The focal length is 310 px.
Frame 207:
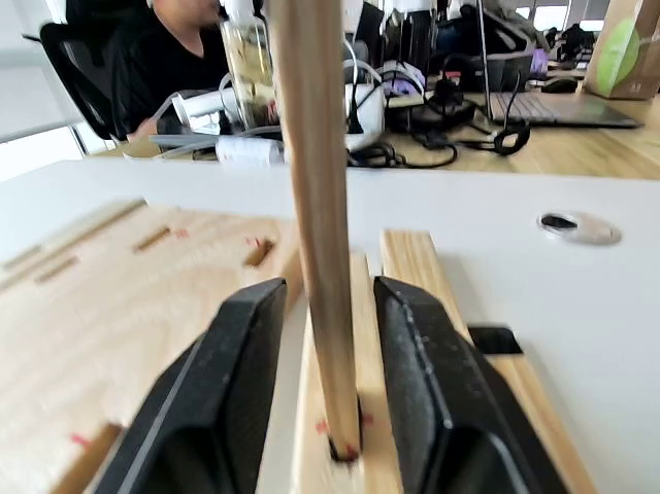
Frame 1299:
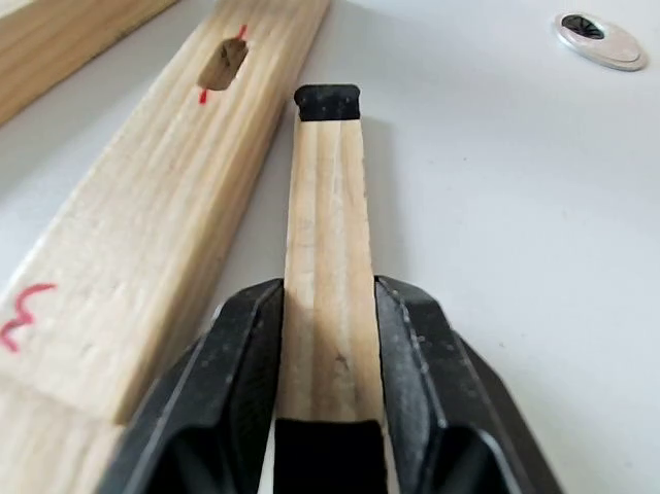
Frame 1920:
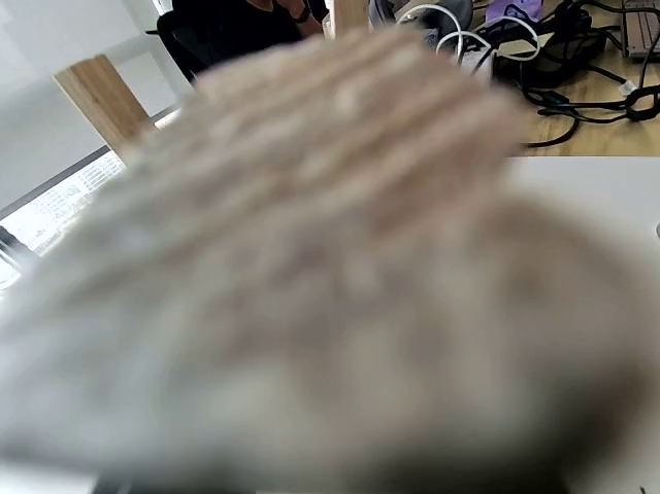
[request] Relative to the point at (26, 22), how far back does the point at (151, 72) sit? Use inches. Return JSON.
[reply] {"answer_in": 16.8}
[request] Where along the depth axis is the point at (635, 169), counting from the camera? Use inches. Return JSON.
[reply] {"answer_in": 12.6}
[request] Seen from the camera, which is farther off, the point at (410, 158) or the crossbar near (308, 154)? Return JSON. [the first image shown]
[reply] {"answer": "point at (410, 158)"}
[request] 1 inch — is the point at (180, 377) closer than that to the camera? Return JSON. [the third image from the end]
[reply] {"answer": false}
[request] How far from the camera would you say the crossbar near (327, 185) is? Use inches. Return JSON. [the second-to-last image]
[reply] {"answer_in": 4.1}
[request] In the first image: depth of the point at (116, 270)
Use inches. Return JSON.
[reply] {"answer_in": 7.8}
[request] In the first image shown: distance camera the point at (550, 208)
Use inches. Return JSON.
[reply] {"answer_in": 11.4}
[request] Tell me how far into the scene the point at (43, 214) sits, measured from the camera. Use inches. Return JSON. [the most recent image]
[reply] {"answer_in": 49.2}
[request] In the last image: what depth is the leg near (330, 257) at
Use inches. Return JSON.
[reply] {"answer_in": 2.5}
